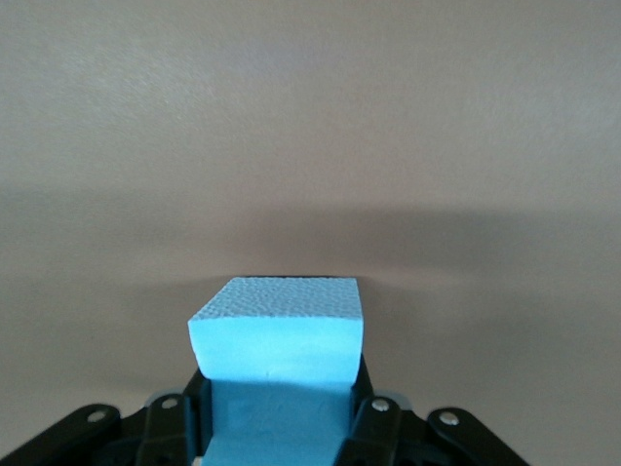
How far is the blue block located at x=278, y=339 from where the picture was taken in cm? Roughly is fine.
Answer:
Approximately 13 cm.
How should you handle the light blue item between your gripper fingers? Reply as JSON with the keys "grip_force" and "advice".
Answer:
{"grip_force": "gentle", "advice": "It looks like soft foam, so hold it by its sides with just enough force to keep it from slipping, and avoid squashing it."}
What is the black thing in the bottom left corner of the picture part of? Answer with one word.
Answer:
Gripper
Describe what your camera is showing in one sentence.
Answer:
A light blue foam-like block sits between the black fingers of my gripper, in front of a plain greyish-beige surface.
